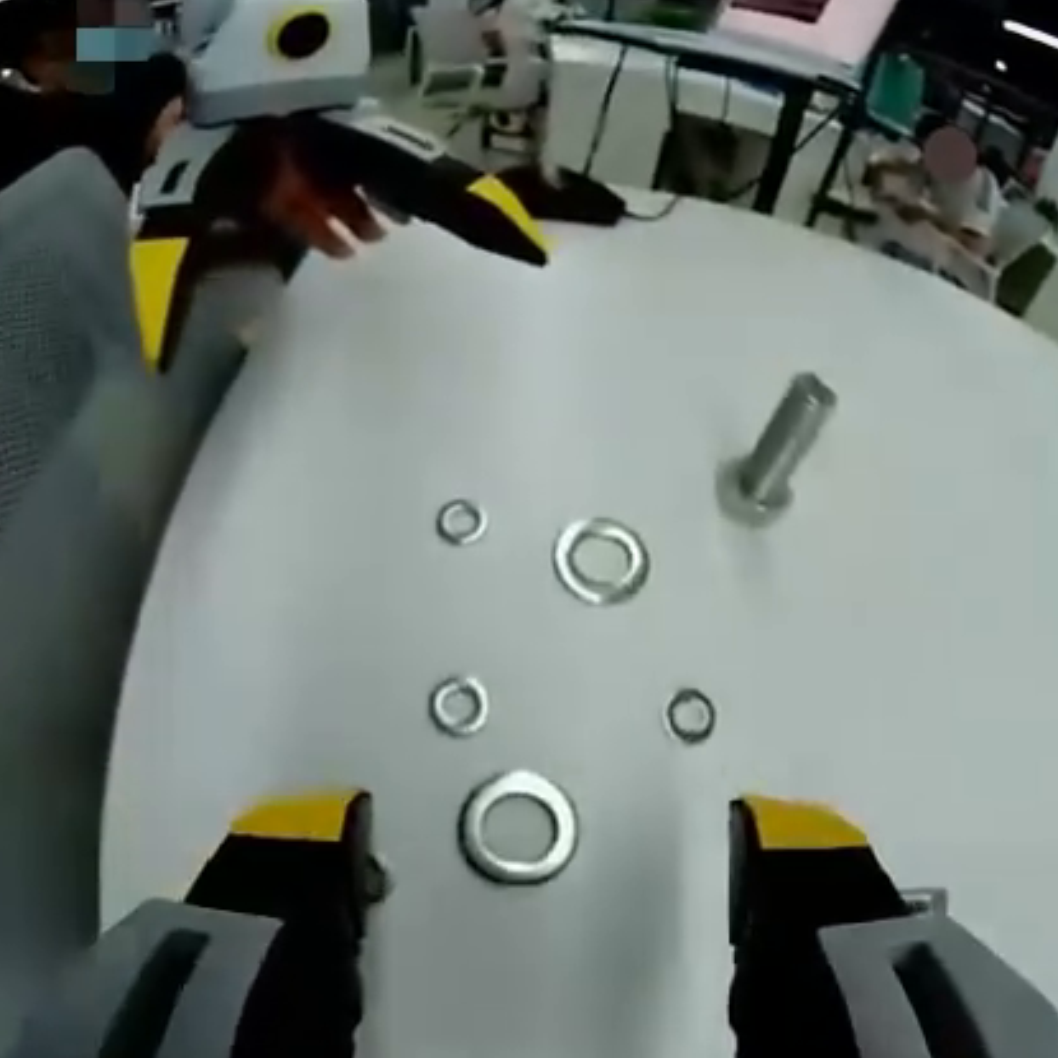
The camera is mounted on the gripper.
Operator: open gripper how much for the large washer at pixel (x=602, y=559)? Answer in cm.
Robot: For the large washer at pixel (x=602, y=559), the width is 3.6 cm.
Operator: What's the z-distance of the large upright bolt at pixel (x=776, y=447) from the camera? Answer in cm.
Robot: Along the camera's viewing axis, the large upright bolt at pixel (x=776, y=447) is 18.1 cm out.
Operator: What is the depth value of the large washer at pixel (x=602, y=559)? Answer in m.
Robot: Measured from the camera, the large washer at pixel (x=602, y=559) is 0.197 m away.
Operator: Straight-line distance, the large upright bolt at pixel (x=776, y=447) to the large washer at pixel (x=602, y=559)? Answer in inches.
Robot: In the real scene, the large upright bolt at pixel (x=776, y=447) and the large washer at pixel (x=602, y=559) are separated by 3.1 in, point to point.
